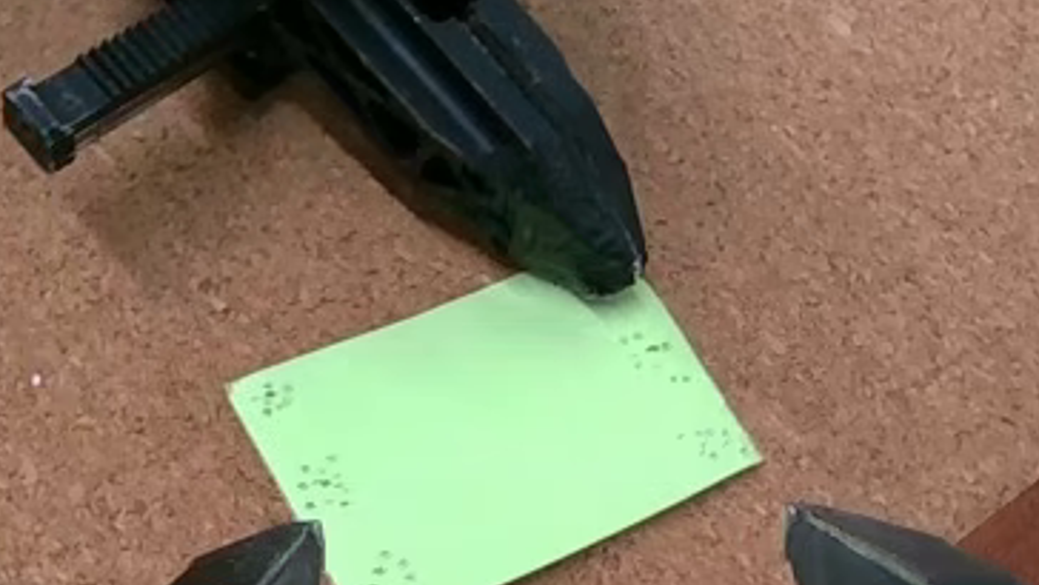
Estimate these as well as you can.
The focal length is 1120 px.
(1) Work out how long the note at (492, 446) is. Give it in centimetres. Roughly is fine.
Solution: 7 cm.
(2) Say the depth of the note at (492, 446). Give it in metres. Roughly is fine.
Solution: 0.19 m.
